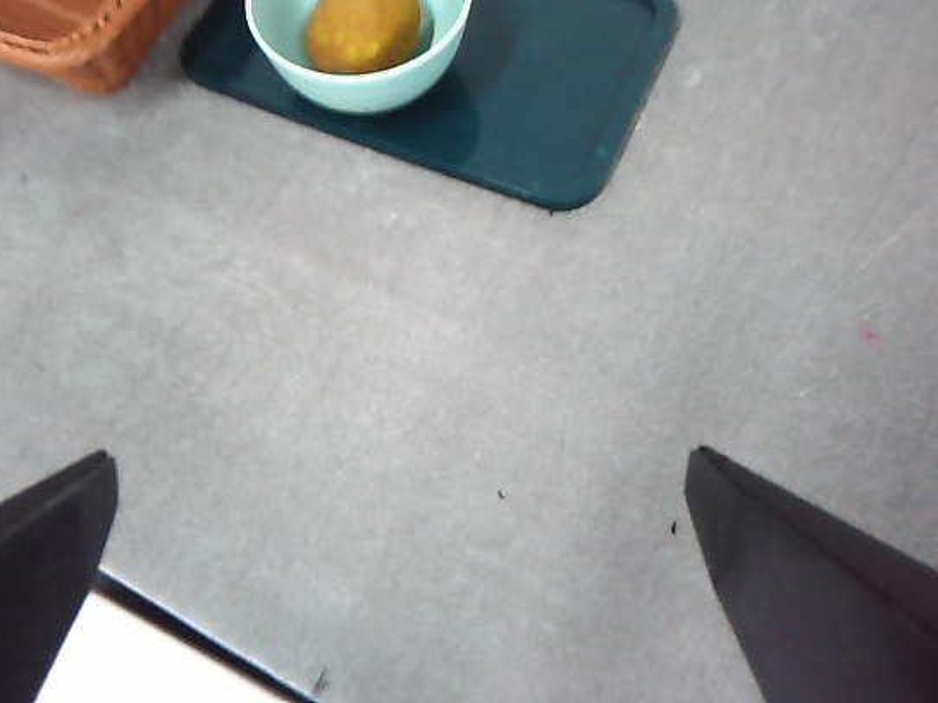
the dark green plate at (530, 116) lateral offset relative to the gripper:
Right: 3 inches
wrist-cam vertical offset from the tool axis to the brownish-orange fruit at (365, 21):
Up: 2 inches
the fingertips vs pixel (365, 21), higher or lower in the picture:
Lower
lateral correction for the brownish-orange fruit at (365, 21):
Left
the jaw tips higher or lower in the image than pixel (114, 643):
Higher
